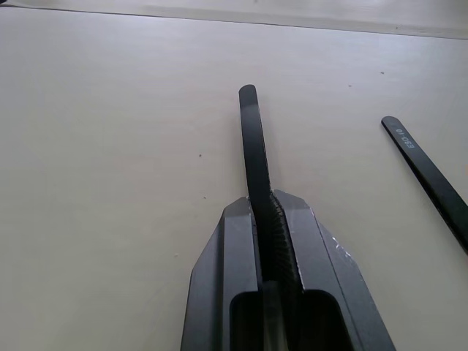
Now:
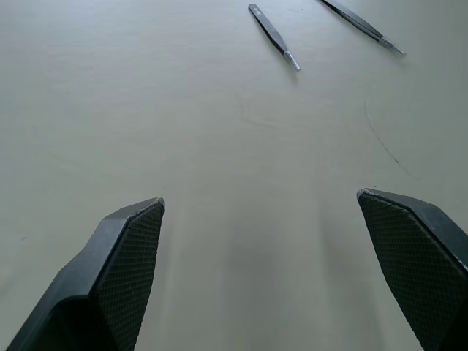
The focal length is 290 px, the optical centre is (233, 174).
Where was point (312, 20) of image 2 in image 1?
out of view
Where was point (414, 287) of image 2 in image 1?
on the gripper
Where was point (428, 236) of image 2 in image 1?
on the gripper
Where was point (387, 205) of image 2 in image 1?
on the gripper
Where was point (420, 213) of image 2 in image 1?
on the gripper
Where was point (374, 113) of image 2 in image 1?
out of view
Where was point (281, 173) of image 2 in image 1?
out of view
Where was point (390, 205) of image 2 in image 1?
on the gripper
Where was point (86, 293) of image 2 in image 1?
on the gripper
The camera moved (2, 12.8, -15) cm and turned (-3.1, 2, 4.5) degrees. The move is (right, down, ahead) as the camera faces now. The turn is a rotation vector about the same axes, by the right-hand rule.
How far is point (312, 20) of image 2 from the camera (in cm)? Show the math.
Same point in image 1: out of view, so can't triangulate
Depth by eye ≈ 24.1 cm
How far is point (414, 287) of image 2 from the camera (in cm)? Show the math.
Same point in image 1: it moves with the camera, so can't triangulate
Depth by eye ≈ 7.1 cm
